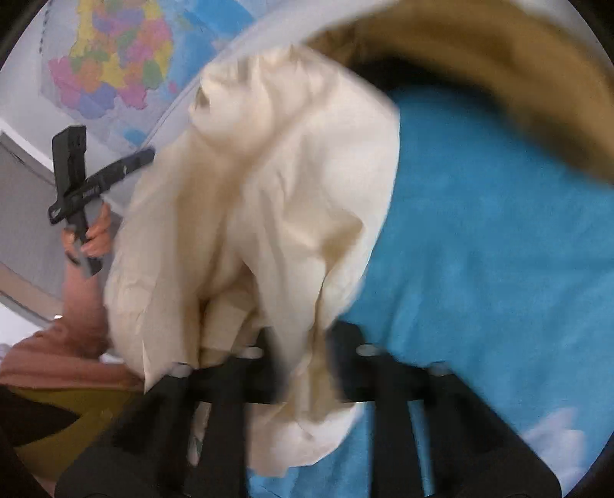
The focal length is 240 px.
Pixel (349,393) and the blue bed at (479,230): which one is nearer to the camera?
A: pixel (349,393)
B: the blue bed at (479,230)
A: pixel (349,393)
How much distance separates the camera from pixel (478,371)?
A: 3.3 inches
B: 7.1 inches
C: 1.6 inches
A: 3.3 inches
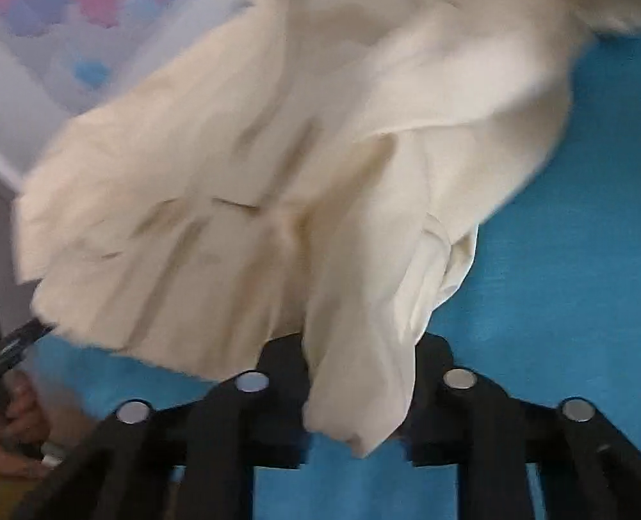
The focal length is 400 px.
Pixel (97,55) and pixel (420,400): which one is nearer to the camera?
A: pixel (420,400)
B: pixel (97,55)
A: pixel (420,400)
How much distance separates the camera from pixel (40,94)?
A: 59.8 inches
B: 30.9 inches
B: 30.9 inches
